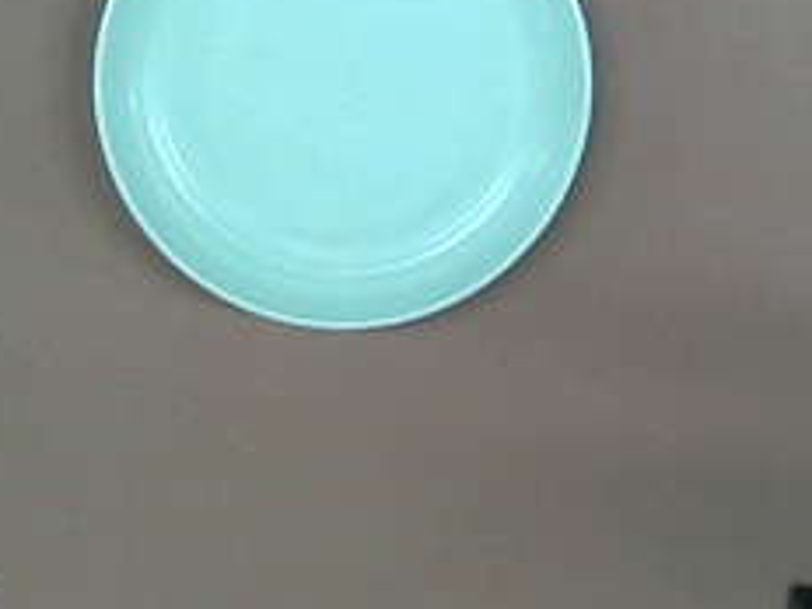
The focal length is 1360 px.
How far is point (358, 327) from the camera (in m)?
0.563
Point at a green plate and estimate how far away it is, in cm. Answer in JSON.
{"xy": [344, 82], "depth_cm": 56.4}
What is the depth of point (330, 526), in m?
0.592
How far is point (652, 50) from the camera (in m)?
0.578
